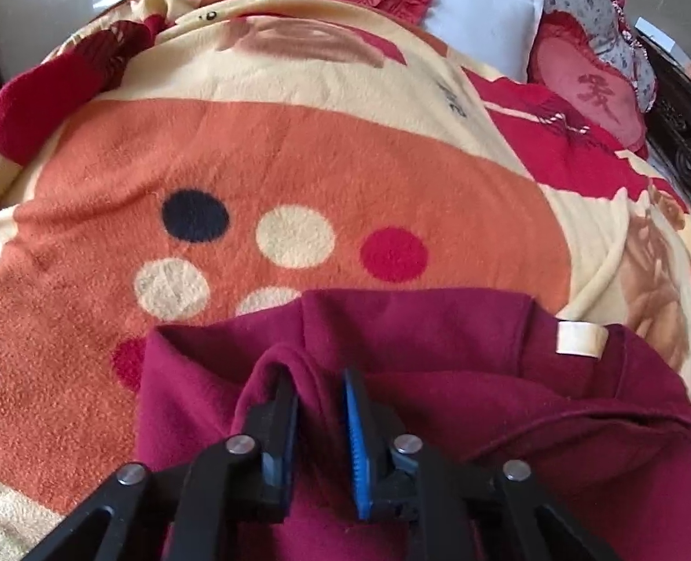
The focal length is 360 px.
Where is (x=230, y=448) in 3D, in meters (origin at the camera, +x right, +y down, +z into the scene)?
(-0.027, 0.040, 0.075)

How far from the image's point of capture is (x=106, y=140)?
16.2cm

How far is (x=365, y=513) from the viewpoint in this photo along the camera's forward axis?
68mm

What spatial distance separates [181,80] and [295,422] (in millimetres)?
228

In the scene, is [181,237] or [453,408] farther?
[181,237]

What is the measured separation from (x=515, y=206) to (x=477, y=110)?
0.144m

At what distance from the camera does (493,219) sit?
19.0 cm

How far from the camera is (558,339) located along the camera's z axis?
168 millimetres

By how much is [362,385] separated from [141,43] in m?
0.322

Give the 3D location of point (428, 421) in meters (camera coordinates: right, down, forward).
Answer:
(0.033, 0.054, 0.127)

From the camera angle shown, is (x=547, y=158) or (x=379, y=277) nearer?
(x=379, y=277)

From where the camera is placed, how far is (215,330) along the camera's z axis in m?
0.147

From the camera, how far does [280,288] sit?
16.6 cm

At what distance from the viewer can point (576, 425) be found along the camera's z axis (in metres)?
0.120

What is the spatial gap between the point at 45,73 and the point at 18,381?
189 millimetres

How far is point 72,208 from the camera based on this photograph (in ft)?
0.474

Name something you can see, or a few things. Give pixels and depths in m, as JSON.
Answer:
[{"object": "white pillow", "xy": [483, 17], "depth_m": 0.483}, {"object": "blanket", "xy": [275, 167], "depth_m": 0.173}, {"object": "garment", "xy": [449, 364], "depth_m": 0.154}]

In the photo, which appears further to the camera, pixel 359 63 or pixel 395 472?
pixel 359 63
